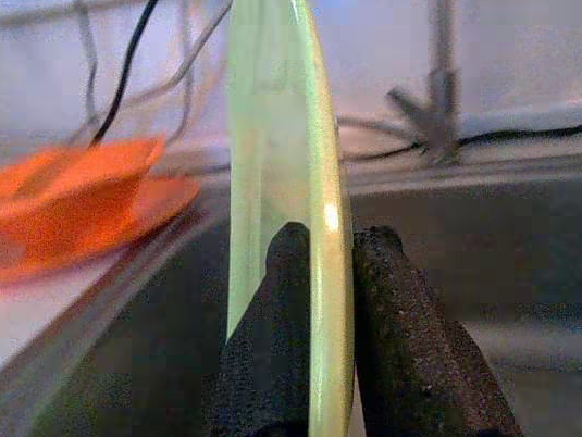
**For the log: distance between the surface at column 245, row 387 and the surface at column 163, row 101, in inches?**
About 18.8 in.

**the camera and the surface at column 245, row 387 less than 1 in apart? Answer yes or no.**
No.

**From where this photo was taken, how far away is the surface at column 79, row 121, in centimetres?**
About 52.8 cm.

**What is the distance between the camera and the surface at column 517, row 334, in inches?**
About 16.4 in.

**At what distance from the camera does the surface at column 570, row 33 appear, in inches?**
About 16.0 in.

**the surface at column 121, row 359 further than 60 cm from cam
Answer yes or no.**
No.

